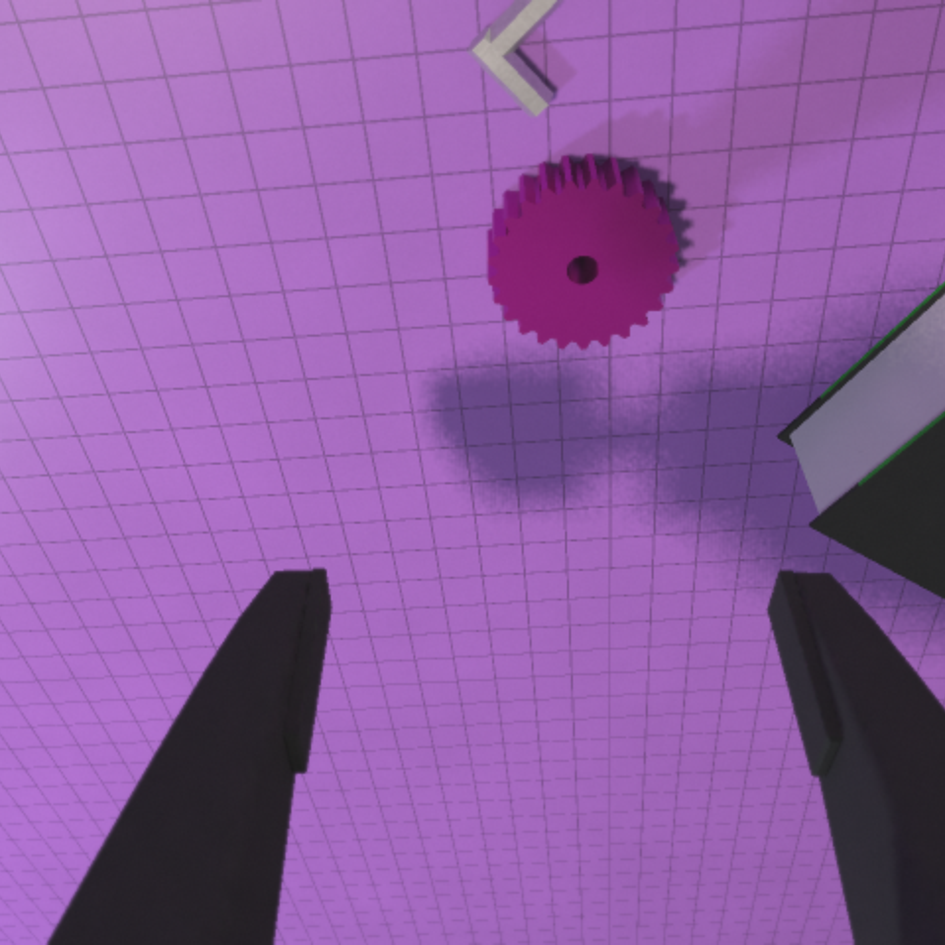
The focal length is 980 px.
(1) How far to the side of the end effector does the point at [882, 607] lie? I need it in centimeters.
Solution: 9.0 cm to the right, more or less.
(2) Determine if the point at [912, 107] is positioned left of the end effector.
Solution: no
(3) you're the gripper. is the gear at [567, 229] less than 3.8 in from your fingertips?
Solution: yes
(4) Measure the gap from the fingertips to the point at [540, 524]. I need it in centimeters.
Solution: Close to 7.2 cm.
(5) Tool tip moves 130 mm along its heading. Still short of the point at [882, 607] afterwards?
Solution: no
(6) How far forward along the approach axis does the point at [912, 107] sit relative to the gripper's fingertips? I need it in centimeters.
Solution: Around 6.0 cm forward.
